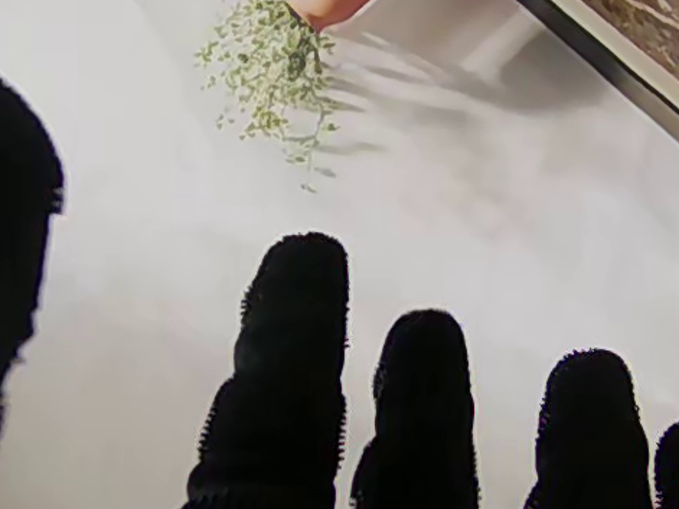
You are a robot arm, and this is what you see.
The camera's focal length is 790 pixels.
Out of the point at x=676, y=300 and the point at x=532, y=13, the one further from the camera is the point at x=532, y=13.
